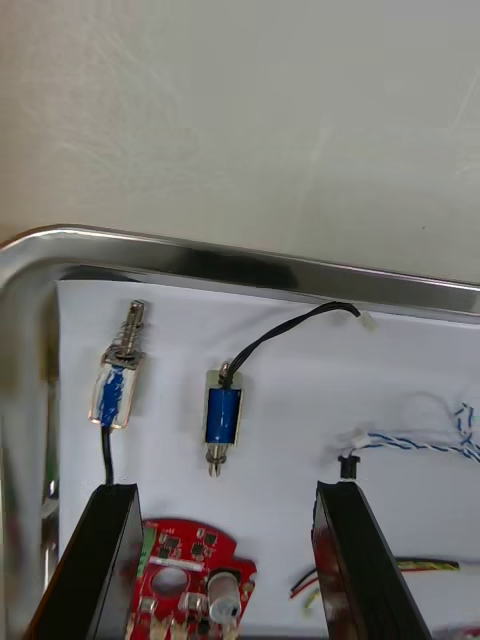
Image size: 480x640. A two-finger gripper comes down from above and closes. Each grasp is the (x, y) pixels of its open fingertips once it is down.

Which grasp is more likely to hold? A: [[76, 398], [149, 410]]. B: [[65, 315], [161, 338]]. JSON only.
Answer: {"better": "A", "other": "slips"}

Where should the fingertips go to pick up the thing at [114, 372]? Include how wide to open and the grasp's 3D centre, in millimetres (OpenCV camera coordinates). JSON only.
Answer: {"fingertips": [[70, 381], [161, 399]], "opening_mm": 39, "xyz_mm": [-48, 34, 166]}

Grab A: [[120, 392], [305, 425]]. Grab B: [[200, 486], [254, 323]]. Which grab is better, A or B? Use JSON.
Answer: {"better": "B", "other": "blocked"}

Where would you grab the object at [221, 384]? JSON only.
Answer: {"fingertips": [[177, 411], [261, 417]]}

